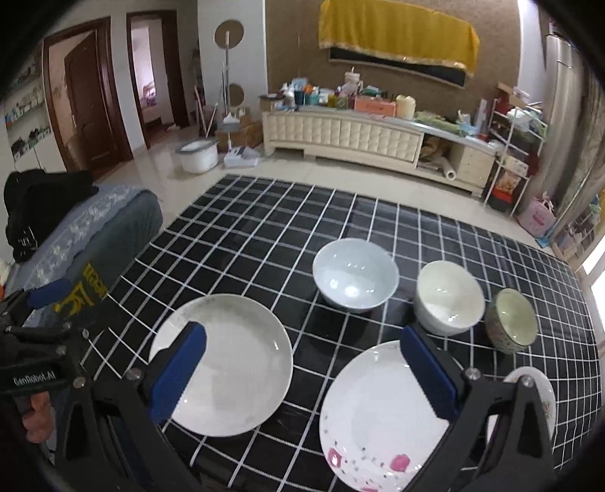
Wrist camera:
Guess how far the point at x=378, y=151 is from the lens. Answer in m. About 1.409 m from the camera.
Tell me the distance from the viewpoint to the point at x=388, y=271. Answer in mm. Roughly 298 mm.
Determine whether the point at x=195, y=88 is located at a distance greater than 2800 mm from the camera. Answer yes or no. no
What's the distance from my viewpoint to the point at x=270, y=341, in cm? The depth is 25.2 cm.
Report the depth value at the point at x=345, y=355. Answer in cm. Roughly 26.5 cm from the viewpoint.
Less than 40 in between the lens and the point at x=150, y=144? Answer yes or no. no
